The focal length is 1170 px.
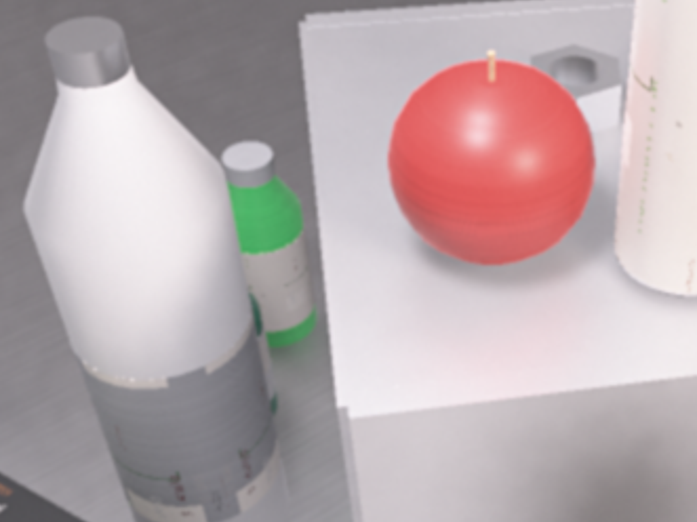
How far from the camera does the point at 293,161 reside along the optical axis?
97.8 centimetres

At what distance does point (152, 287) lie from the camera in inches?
21.35

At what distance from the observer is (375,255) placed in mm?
453

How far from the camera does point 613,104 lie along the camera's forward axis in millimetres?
500

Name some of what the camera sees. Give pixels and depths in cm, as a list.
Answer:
- bottle (270,243): 75.6 cm

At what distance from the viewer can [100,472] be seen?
0.741 meters

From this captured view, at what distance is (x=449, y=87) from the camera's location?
16.23 inches

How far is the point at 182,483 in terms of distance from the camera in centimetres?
62.7
